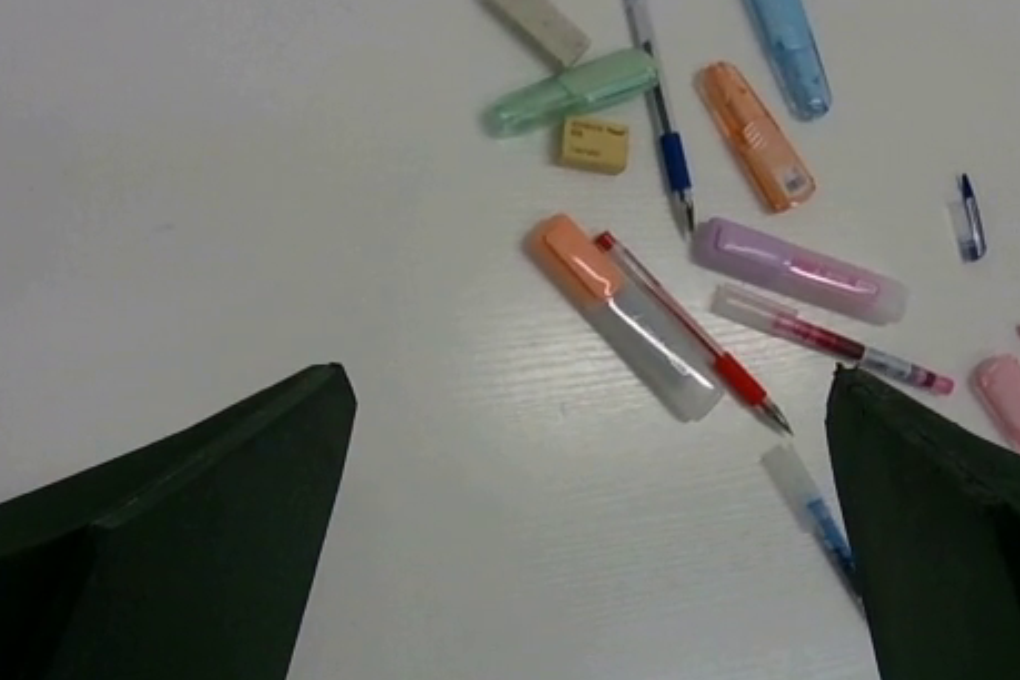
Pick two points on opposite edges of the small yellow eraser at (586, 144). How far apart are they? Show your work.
Physical span ≈ 3.1 cm
Edge pixels: (563, 140), (627, 151)
Apparent span = √((627 − 563)² + (151 − 140)²) = 65 px
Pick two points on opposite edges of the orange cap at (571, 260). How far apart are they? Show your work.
Physical span ≈ 4.8 cm
Edge pixels: (536, 225), (610, 299)
Apparent span = √((610 − 536)² + (299 − 225)²) = 105 px
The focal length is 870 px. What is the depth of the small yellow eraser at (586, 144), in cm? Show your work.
Depth = focal length × physical span / apparent span = 870 × 3.1 / 65 = 41.5 cm
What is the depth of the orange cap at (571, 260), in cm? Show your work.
Depth = focal length × physical span / apparent span = 870 × 4.8 / 105 = 39.8 cm
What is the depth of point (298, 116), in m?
0.38
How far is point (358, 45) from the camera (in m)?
0.40
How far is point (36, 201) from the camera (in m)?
0.34
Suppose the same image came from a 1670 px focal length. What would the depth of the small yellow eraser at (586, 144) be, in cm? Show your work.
Depth = focal length × physical span / apparent span = 1670 × 3.1 / 65 = 79.6 cm
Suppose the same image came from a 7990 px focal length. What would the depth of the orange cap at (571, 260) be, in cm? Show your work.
Depth = focal length × physical span / apparent span = 7990 × 4.8 / 105 = 365.3 cm
